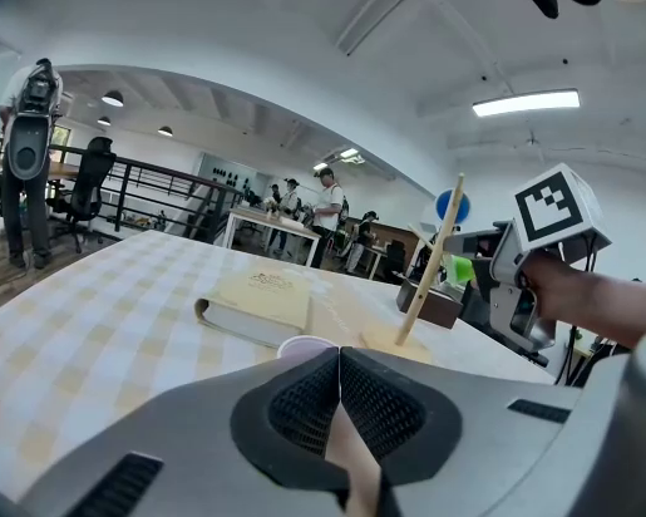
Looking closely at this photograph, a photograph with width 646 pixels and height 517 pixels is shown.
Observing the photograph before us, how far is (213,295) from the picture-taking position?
262mm

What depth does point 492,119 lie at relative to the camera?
1927 mm

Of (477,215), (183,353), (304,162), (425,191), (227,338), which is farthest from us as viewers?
(304,162)

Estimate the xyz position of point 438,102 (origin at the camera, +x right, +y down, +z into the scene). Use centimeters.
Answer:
(191.9, -267.5, 232.8)

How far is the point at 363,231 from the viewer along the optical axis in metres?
4.367

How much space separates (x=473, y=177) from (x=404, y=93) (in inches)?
81.40

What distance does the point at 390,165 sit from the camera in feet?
9.388

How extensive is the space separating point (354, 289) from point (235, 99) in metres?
5.179

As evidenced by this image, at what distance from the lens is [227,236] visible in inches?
88.41

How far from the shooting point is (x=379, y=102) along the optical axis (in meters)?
2.468

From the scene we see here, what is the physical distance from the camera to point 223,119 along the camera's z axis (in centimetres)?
396.4

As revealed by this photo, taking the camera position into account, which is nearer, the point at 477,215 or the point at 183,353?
the point at 183,353

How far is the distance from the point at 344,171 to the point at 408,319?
255.91 inches

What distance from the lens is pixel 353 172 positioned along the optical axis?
5.812 meters

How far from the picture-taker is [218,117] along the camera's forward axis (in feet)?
12.806

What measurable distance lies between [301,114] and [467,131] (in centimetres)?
297.2

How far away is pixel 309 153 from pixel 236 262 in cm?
543.1

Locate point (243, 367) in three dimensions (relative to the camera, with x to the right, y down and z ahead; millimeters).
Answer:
(-99, 133, 209)

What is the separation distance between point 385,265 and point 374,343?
12.168 feet

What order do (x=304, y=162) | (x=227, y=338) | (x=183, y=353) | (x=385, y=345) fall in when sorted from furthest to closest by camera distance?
(x=304, y=162), (x=385, y=345), (x=227, y=338), (x=183, y=353)

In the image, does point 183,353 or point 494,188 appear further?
point 494,188

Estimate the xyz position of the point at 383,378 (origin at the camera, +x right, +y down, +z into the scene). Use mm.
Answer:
(24, 50, 68)

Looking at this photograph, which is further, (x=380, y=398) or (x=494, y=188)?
(x=494, y=188)
